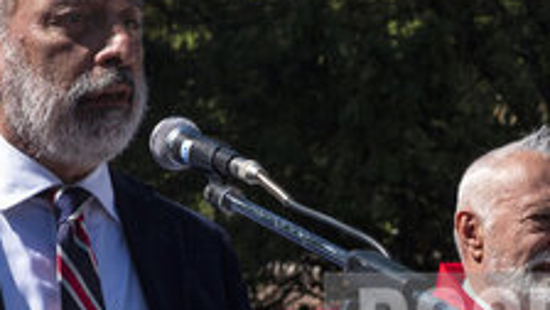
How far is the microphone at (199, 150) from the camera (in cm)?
286.7
